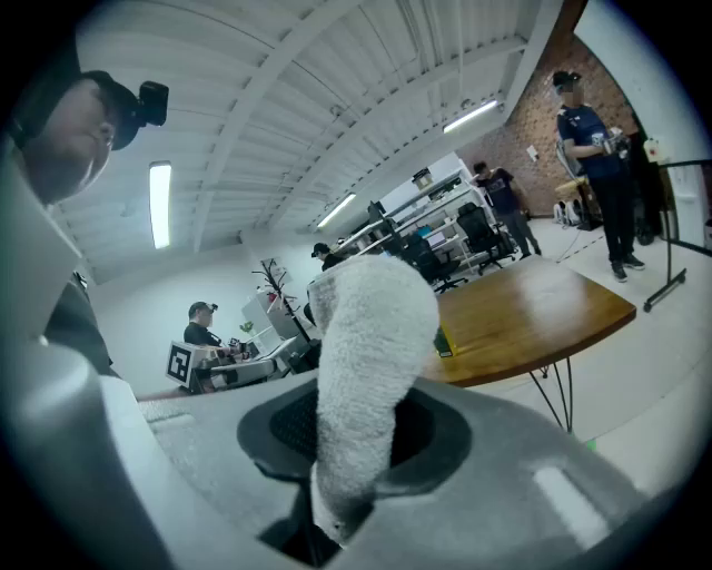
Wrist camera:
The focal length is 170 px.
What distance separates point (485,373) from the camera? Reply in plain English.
In camera coordinates, point (485,373) has a depth of 303 mm.
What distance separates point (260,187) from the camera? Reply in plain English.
In camera coordinates, point (260,187) has a depth of 2133 mm.
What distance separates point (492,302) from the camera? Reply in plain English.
In camera coordinates, point (492,302) has a depth of 515 mm.
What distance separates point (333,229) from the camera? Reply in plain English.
In camera coordinates, point (333,229) has a depth of 4857 mm.
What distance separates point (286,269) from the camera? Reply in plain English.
In camera coordinates, point (286,269) has a depth of 3302 mm.
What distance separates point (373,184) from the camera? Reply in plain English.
In camera coordinates, point (373,184) has a depth of 3765 mm.
